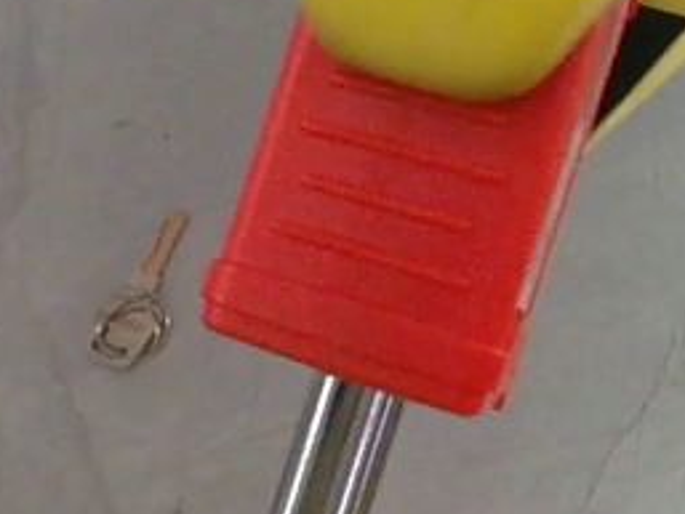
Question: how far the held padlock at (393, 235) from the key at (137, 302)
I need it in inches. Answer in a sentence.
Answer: The held padlock at (393, 235) and the key at (137, 302) sit about 9.9 inches from each other.

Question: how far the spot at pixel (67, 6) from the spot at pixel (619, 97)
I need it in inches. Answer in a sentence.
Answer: The spot at pixel (67, 6) and the spot at pixel (619, 97) sit about 11.5 inches from each other.

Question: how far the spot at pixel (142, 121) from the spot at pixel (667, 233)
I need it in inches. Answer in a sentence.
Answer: The spot at pixel (142, 121) and the spot at pixel (667, 233) sit about 6.3 inches from each other.

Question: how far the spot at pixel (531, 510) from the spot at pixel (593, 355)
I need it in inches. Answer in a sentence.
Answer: The spot at pixel (531, 510) and the spot at pixel (593, 355) sit about 1.7 inches from each other.

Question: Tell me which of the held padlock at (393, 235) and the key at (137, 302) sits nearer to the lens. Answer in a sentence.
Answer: Of the two, the held padlock at (393, 235) and the key at (137, 302), the one nearest the camera is the held padlock.

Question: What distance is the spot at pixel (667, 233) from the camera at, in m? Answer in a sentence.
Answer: From the lens, the spot at pixel (667, 233) is about 0.287 meters away.

